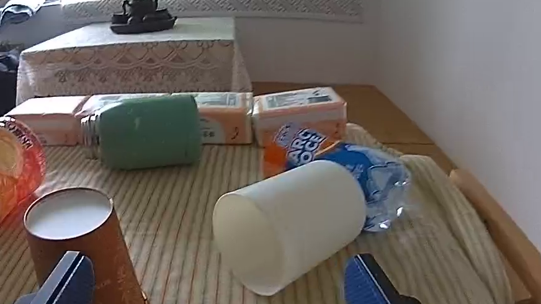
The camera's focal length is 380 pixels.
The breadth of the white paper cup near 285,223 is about 7 cm.
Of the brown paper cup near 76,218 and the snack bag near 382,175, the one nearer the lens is the brown paper cup.
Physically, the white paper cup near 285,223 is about 11 cm in length.
